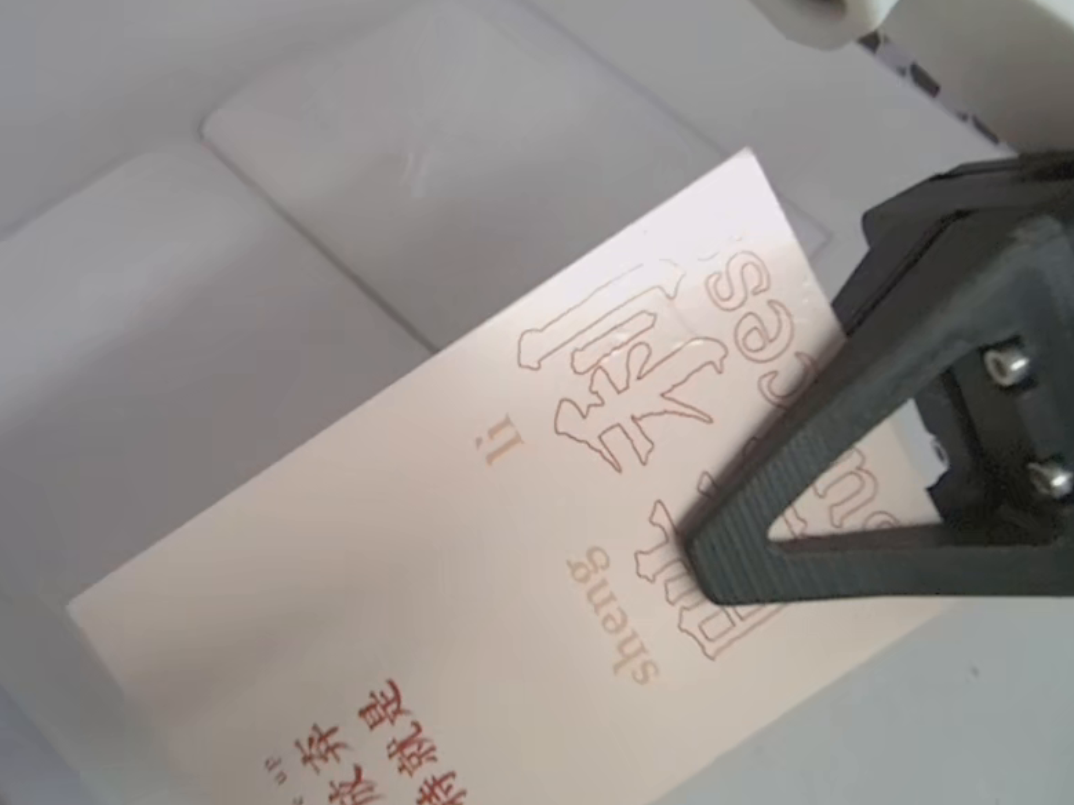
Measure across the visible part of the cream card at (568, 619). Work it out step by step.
Actual size ≈ 8.7 cm
Edges: (405, 377), (679, 783)
Size in pixels = √((679 - 405)² + (783 - 377)²) = 490 px
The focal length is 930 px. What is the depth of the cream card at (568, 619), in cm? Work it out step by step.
Distance = focal length × actual size / size in pixels = 930 × 8.7 / 490 = 16.5 cm
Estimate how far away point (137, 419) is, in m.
0.352
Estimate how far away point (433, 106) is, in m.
0.469
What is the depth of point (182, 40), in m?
0.470
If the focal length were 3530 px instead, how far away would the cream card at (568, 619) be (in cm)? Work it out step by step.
Distance = focal length × actual size / size in pixels = 3530 × 8.7 / 490 = 62.7 cm
